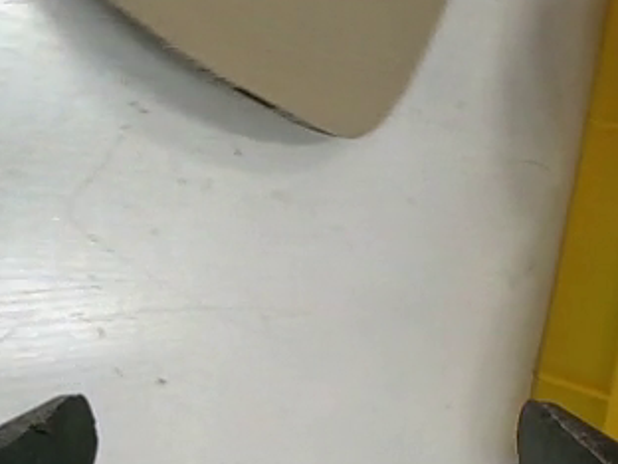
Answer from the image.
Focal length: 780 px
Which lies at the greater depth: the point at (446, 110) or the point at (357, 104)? The point at (446, 110).
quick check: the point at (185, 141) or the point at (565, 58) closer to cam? It looks like the point at (185, 141) is nearer.
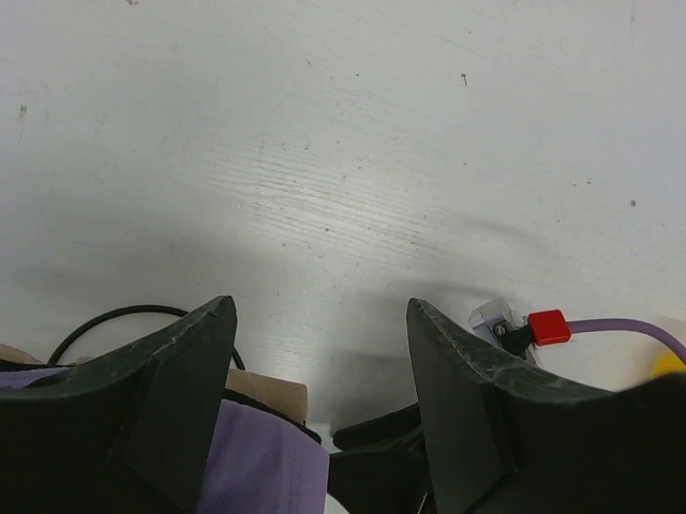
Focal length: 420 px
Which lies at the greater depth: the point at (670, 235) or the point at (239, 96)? The point at (670, 235).
